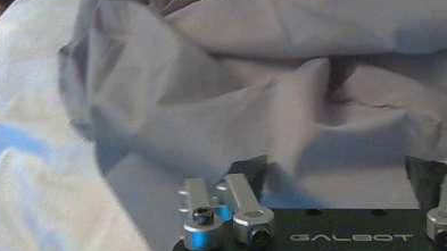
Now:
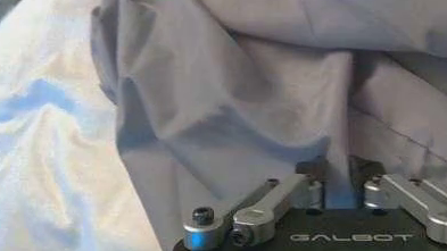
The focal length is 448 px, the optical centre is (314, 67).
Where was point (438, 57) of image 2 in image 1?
[405, 56]
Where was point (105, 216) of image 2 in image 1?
[84, 249]
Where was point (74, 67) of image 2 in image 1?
[38, 109]
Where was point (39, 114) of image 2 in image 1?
out of view
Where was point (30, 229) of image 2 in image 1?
out of view
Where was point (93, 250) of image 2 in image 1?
out of view
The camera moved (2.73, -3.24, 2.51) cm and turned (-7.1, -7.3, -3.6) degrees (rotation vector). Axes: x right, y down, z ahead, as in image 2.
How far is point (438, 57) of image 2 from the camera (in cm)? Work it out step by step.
Same point in image 1: (405, 56)
Lens distortion: small
Corrected for the turn = (405, 56) rotated by (7.1, 7.3, 3.6) degrees = (470, 6)
Shift in y = 6 - 57 = -51 px
Pixels from centre = 6 - 67 = -61 px
Depth = (focal length × move down - pixels from centre × move ahead) / shift = (448 × (-3.24) - (-61) × 2.51) / (-51) = (-1451.52 - (-153.11)) / (-51) = -1298.41 / (-51) = 25.5 cm
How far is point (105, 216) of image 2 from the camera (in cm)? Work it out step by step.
Same point in image 1: (84, 249)
Lens distortion: small
Corrected for the turn = (84, 249) rotated by (7.1, 7.3, 3.6) degrees = (151, 168)
Shift in y = 168 - 216 = -48 px
Pixels from centre = 168 - 67 = 101 px
Depth = (focal length × move down - pixels from centre × move ahead) / shift = (448 × (-3.24) - 101 × 2.51) / (-48) = (-1451.52 - 253.51) / (-48) = -1705.03 / (-48) = 35.5 cm
